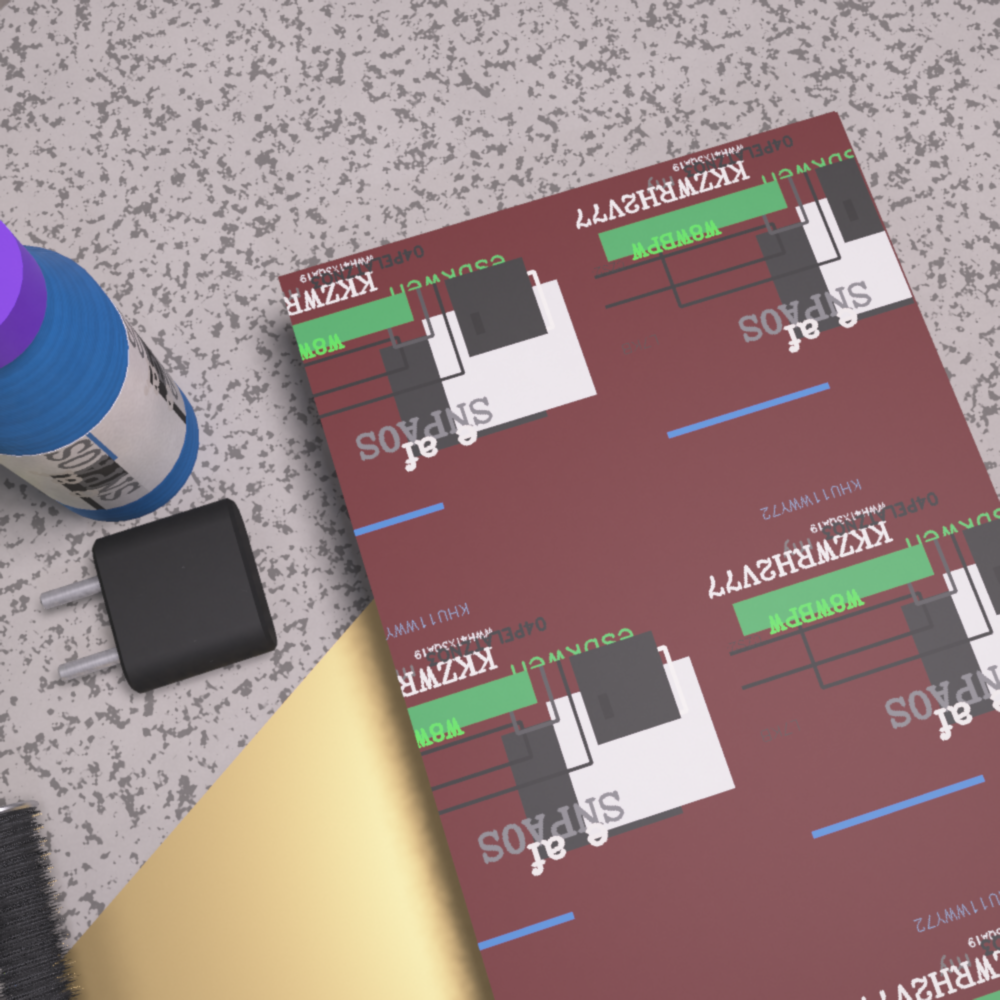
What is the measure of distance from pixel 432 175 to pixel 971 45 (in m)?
0.16

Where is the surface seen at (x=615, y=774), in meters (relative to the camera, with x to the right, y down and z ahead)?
(0.026, 0.062, 0.298)

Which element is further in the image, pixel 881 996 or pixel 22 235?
pixel 22 235

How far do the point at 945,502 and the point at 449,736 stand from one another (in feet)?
0.42

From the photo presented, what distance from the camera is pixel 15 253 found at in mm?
243

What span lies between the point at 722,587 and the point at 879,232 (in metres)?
0.10

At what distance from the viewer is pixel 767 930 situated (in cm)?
29.1

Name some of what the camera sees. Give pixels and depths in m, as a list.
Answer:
- charger (175, 598): 0.326 m

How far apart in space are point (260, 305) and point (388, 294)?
0.05 m

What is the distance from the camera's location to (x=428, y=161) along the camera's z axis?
370 mm

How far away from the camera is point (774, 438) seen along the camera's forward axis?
316mm

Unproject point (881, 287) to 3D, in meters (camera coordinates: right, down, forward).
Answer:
(0.094, -0.052, 0.325)

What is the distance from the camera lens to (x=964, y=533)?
0.31 meters

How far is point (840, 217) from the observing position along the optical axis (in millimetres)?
329

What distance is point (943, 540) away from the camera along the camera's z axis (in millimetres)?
310

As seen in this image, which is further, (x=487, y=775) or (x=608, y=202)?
(x=608, y=202)

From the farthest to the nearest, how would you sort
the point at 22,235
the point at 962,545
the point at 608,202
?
the point at 22,235, the point at 608,202, the point at 962,545

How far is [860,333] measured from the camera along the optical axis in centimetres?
32.2
